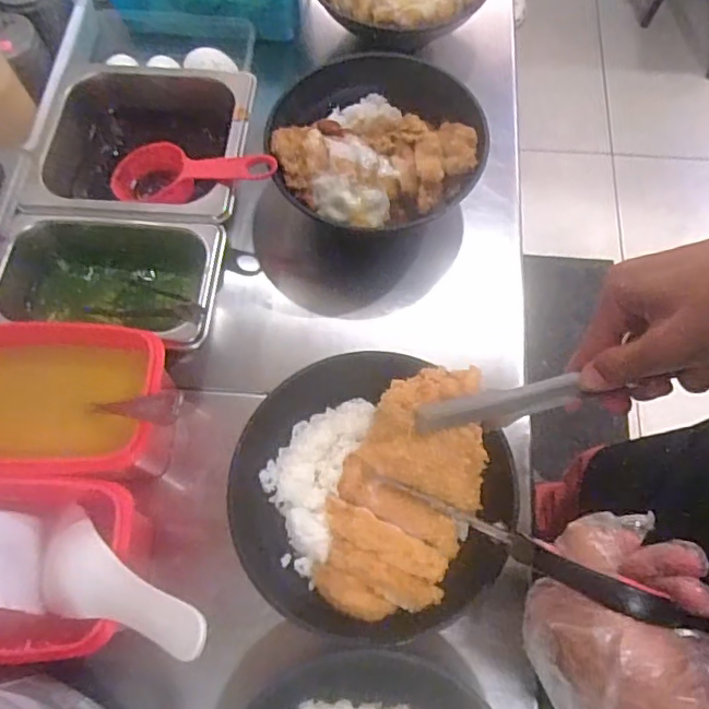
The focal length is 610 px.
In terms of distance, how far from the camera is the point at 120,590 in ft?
1.116

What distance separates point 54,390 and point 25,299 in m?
0.101

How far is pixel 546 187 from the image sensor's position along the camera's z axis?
1.506 metres

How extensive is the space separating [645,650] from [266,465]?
25.4cm

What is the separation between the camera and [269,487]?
1.381 ft

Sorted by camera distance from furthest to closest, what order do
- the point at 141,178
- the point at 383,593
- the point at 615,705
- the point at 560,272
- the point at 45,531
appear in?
the point at 560,272, the point at 141,178, the point at 45,531, the point at 383,593, the point at 615,705

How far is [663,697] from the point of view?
23.9 cm

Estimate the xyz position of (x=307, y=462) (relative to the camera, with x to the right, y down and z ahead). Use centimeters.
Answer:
(-3.2, 7.5, 42.5)

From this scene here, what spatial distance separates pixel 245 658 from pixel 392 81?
47.1 centimetres

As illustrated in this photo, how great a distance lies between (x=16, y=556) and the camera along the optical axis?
1.304ft

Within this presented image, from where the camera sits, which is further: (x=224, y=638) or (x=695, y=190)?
(x=695, y=190)

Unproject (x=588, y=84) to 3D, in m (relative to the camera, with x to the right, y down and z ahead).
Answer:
(0.624, -0.720, 1.610)

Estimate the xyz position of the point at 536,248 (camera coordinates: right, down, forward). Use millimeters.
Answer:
(438, -254, 1457)

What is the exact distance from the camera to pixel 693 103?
5.447 ft

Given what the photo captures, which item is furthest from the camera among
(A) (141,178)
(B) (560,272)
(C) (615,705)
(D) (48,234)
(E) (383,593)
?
(B) (560,272)

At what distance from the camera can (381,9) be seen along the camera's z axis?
0.574m

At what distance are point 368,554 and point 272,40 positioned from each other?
51.5cm

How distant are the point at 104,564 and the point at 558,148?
1.493 meters

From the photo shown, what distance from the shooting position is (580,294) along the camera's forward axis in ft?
4.822

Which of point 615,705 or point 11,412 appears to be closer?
point 615,705

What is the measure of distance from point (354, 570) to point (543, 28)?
5.641 ft

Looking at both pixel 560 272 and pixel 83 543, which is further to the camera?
pixel 560 272

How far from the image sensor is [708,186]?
1.497 metres
